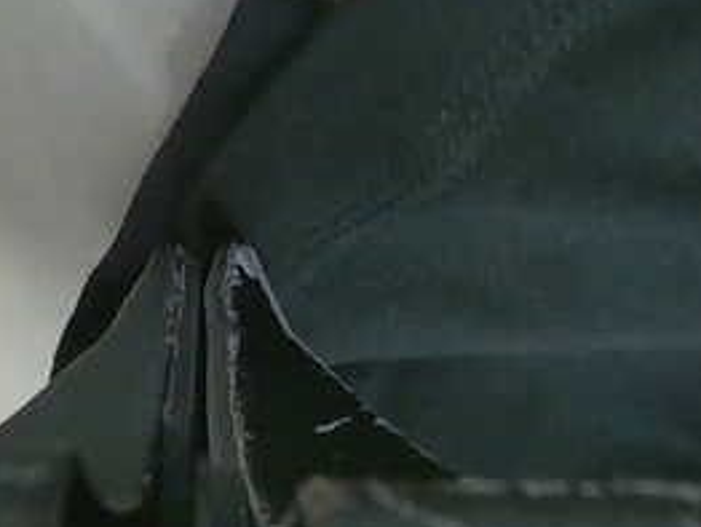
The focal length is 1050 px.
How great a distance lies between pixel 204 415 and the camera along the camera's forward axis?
0.09 m

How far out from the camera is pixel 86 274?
17.1 cm

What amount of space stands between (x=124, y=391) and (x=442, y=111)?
0.06m

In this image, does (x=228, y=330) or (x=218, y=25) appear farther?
(x=218, y=25)

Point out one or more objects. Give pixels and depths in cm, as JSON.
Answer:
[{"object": "black t-shirt", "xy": [667, 84], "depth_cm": 13.5}]

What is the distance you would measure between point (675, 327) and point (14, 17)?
0.345 ft

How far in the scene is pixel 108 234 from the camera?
0.17 m

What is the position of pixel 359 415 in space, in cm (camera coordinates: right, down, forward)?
(0.0, 1.2, 8.9)

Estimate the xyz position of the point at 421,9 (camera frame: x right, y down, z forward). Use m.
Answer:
(0.009, -0.031, 0.128)

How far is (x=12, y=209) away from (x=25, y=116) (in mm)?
19

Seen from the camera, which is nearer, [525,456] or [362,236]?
[362,236]

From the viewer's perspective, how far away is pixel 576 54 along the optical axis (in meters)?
0.13

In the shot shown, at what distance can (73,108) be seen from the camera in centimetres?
14.9

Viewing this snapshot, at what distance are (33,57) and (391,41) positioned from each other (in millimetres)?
52

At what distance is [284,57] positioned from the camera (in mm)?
137

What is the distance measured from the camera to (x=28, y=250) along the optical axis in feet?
0.55

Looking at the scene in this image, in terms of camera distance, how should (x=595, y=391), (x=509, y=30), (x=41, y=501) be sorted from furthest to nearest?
(x=595, y=391) → (x=509, y=30) → (x=41, y=501)

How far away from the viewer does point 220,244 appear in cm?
14.2
